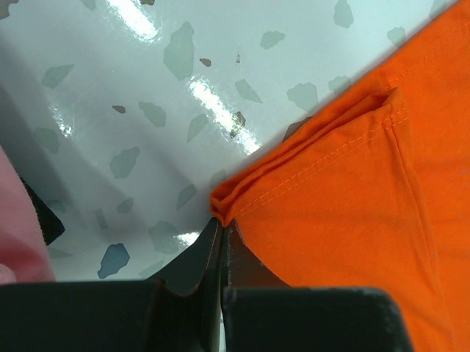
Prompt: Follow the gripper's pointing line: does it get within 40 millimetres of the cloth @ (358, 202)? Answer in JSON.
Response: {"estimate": false}

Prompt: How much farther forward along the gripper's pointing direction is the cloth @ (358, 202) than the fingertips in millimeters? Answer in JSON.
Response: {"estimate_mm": 18}

